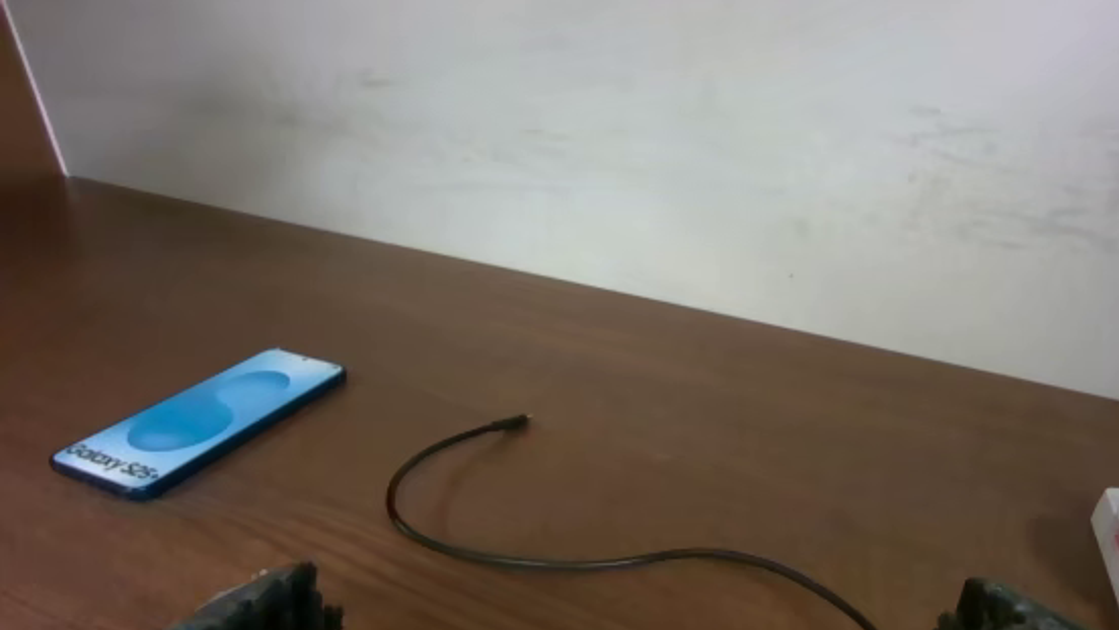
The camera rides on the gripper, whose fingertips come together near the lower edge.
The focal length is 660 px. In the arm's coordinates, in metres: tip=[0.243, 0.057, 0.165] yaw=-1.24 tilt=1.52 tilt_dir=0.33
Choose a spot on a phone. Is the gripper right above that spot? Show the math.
Phone: pixel (142, 454)
Spot straight below the gripper: below the picture
Error right in the picture ~ -0.284 m
Error up in the picture ~ 0.247 m
Picture right, in the arm's axes = (cos(yaw), sin(yaw)) = (cos(-1.24), sin(-1.24)) = (0.325, -0.946)
Picture up, in the arm's axes = (-sin(yaw), cos(yaw)) = (0.946, 0.325)
Move = error right * picture right + error up * picture up = -0.284 * (0.325, -0.946) + 0.247 * (0.946, 0.325) = (0.141, 0.349) m
Goal = tip + move = (0.243, 0.057) + (0.141, 0.349) = (0.384, 0.406) m
Distance to move = sqrt(0.141**2 + 0.349**2) = 0.376 m
Lined up (within 0.02 m)? 0.376 >= 0.02, so no
